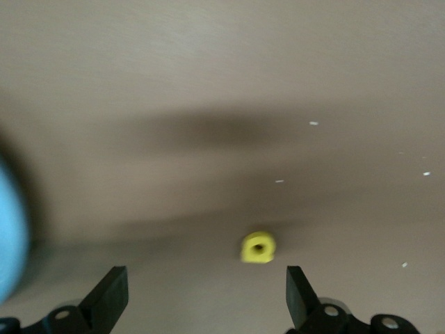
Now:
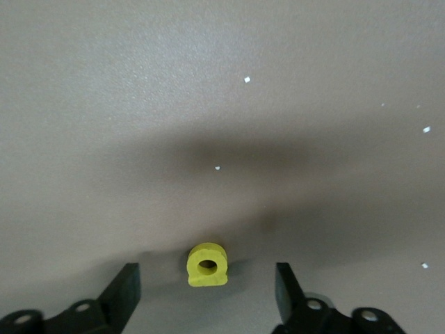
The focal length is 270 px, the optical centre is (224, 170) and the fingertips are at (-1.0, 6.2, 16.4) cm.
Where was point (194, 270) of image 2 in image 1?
[247, 250]
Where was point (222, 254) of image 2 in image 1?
[269, 241]
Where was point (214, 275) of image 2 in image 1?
[262, 255]
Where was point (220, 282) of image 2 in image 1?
[265, 260]
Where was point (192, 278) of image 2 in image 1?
[245, 256]
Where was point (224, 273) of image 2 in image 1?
[269, 254]
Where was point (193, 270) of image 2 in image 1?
[246, 250]
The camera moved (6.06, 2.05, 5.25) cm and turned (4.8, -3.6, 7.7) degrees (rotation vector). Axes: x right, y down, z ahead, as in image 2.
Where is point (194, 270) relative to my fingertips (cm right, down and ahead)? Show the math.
Match in image 1: (247, 250)
Lens distortion: small
Without the rotation = (247, 250) rotated by (-4.8, 3.6, -7.7) degrees = (278, 271)
Parallax in x = 278 - 194 = 84 px
Pixels from centre = 278 - 224 = 54 px
Depth = (focal length * move right - pixels from centre * move ahead) / parallax = (270 * 6.06 - 54 * 5.25) / 84 = (1636.2 - 283.5) / 84 = 1352.7 / 84 = 16.1 cm
Right of the camera = (x - centre x) * depth / focal length = (194 - 224) * 16.1 / 270 = -1.8 cm
Down from the camera = (y - centre y) * depth / focal length = (270 - 170) * 16.1 / 270 = 6.0 cm
Offset = (right, down, depth) - fingertips = (-1.8, 6.0, 16.1) - (-1.0, 6.2, 16.4) = (-0.8, -0.2, -0.3) cm
If I closed now, would that point be between the fingertips? yes
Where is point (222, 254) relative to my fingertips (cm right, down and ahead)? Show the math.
Match in image 1: (269, 241)
Lens distortion: small
Without the rotation = (269, 241) rotated by (-4.8, 3.6, -7.7) degrees = (299, 259)
Parallax in x = 299 - 222 = 77 px
Pixels from centre = 299 - 224 = 75 px
Depth = (focal length * move right - pixels from centre * move ahead) / parallax = (270 * 6.06 - 75 * 5.25) / 77 = (1636.2 - 393.75) / 77 = 1242.45 / 77 = 16.1 cm
Right of the camera = (x - centre x) * depth / focal length = (222 - 224) * 16.1 / 270 = -0.1 cm
Down from the camera = (y - centre y) * depth / focal length = (254 - 170) * 16.1 / 270 = 5.0 cm
Offset = (right, down, depth) - fingertips = (-0.1, 5.0, 16.1) - (-1.0, 6.2, 16.4) = (0.9, -1.2, -0.3) cm
If I closed now, would that point be between the fingertips? maybe
